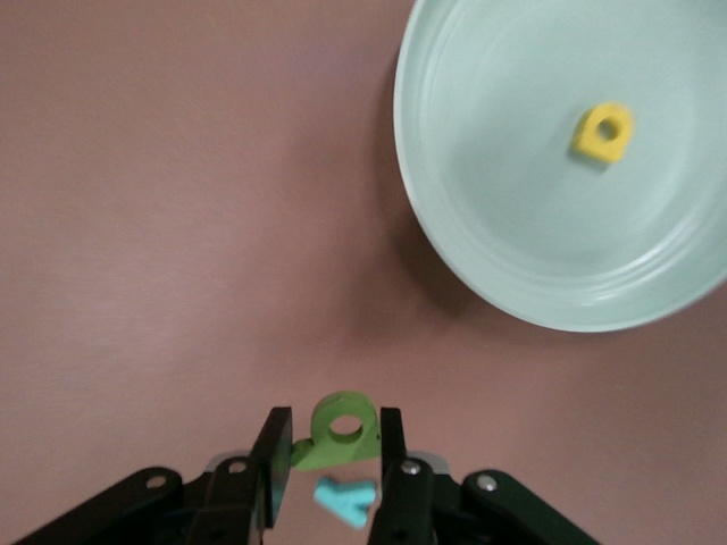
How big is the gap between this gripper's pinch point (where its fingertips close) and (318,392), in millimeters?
68

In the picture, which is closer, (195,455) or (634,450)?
(195,455)

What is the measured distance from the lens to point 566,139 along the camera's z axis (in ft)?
0.702

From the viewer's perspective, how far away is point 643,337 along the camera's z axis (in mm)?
245

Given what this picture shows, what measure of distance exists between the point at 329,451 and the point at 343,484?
0.329 feet

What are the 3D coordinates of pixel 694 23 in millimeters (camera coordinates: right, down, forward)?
(156, -120, 208)

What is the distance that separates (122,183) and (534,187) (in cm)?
19.6

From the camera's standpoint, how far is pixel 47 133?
0.194 m

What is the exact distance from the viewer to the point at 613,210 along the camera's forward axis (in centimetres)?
22.3

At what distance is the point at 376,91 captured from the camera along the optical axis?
20.5 cm

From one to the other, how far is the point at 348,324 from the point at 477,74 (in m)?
0.135

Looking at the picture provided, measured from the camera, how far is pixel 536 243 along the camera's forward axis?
22.1cm

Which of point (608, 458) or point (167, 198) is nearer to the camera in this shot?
point (167, 198)

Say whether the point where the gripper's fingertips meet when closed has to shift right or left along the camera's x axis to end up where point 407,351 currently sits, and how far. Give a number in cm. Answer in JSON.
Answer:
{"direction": "right", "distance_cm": 3.2}

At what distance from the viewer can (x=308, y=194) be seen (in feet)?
0.692

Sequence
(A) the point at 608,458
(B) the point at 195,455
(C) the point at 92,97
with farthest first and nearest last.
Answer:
(A) the point at 608,458, (B) the point at 195,455, (C) the point at 92,97

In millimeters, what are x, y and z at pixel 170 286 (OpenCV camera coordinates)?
(-95, 6, 212)

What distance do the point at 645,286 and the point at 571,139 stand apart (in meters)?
0.084

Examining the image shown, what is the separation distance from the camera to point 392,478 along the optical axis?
11.3 centimetres

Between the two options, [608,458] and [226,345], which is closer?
[226,345]

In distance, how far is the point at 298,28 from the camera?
19.7 centimetres

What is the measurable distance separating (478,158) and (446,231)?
4.0 cm

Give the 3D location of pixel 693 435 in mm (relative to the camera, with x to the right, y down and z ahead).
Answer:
(196, 97, 261)

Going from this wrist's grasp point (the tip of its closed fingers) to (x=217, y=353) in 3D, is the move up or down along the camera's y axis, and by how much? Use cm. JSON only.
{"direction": "up", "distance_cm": 2.0}

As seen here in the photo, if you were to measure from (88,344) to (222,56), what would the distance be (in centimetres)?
15.2

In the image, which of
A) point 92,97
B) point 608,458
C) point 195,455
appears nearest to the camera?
point 92,97

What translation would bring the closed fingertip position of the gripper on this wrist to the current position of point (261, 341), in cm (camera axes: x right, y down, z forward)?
(-4.2, -2.6, 5.8)
